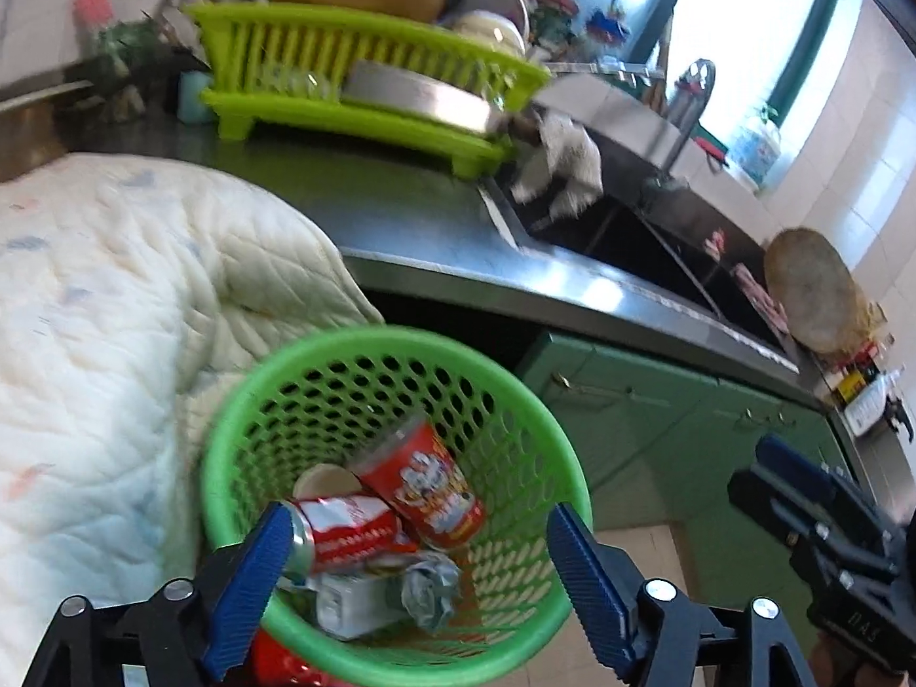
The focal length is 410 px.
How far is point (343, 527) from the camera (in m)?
0.301
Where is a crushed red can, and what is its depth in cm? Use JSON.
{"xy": [344, 536], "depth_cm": 29.9}
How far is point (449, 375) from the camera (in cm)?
34.9
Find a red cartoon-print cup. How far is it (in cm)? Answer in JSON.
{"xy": [423, 490], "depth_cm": 32.4}
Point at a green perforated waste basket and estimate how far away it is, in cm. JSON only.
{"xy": [521, 437], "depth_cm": 33.7}
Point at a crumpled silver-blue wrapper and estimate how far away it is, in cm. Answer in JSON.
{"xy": [429, 592], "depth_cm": 32.6}
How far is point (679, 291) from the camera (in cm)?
57.2
